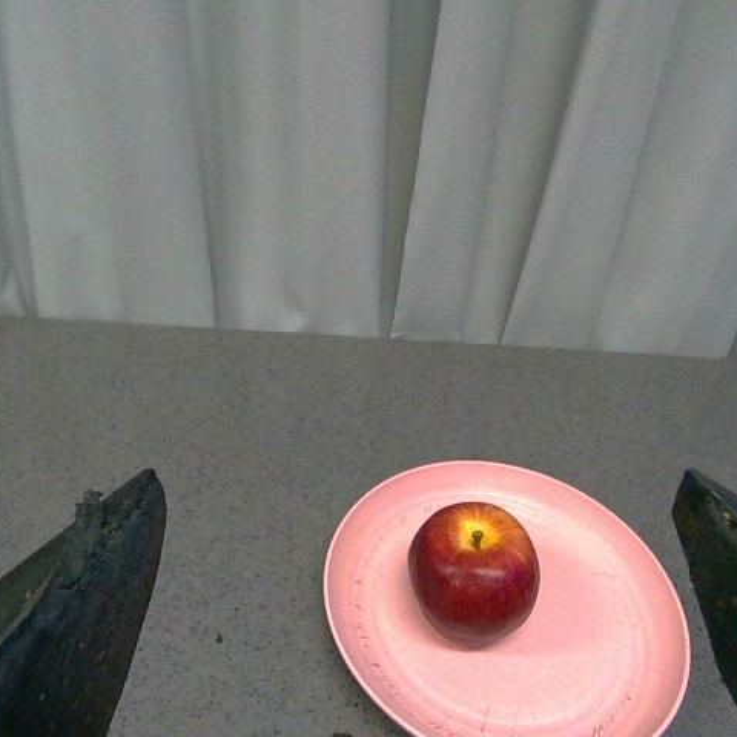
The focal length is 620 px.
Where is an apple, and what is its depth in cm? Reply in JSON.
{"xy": [472, 553], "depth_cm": 35.1}
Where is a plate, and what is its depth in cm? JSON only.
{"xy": [594, 667], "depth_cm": 37.0}
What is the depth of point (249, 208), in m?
0.637
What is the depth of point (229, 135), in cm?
59.9
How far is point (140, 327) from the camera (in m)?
0.702
